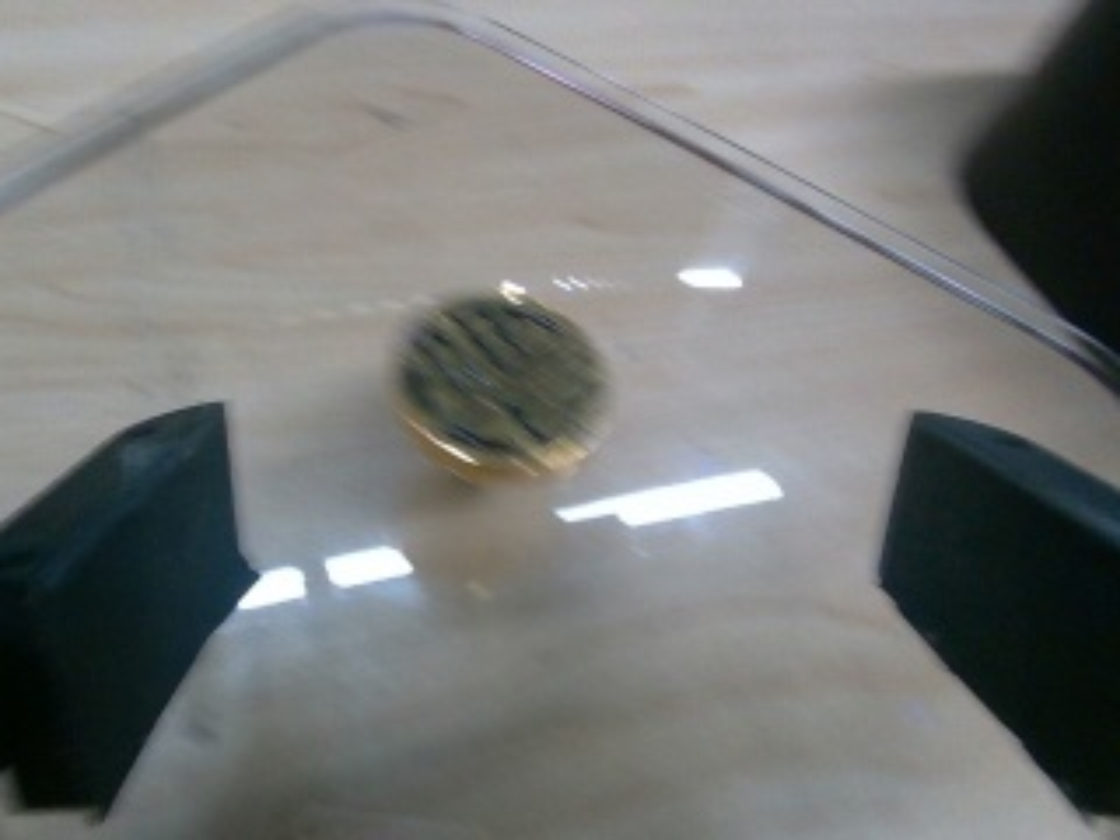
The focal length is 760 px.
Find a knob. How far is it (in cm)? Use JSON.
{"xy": [505, 383], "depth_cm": 11.4}
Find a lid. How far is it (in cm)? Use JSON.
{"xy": [799, 579], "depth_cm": 14.1}
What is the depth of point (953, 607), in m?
0.08
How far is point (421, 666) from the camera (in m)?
0.12
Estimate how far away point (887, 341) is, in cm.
17.8
